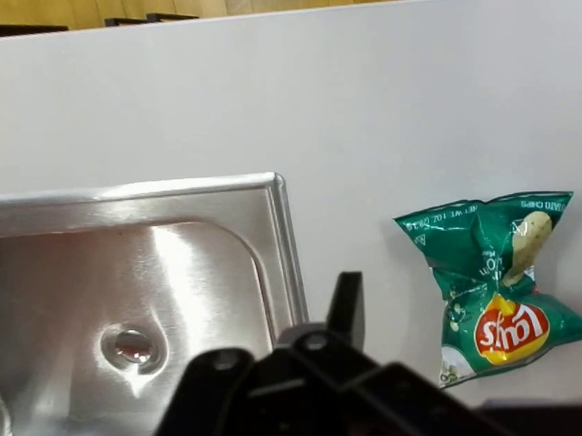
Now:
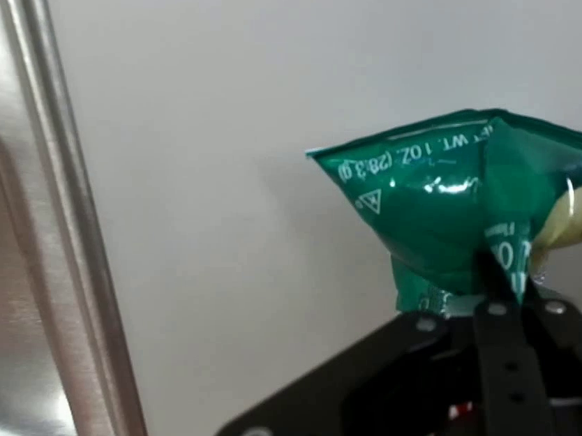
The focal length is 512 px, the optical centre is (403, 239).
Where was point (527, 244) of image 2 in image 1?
moved
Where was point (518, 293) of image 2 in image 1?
on the gripper
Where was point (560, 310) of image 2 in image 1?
on the gripper
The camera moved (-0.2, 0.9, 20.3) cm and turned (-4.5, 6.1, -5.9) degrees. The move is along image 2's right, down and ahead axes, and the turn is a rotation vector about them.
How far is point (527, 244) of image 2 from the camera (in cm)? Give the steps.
In image 1: it moved, so can't triangulate
Depth ≈ 13.9 cm
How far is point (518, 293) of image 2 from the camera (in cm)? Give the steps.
In image 1: it moves with the camera, so can't triangulate
Depth ≈ 13.5 cm
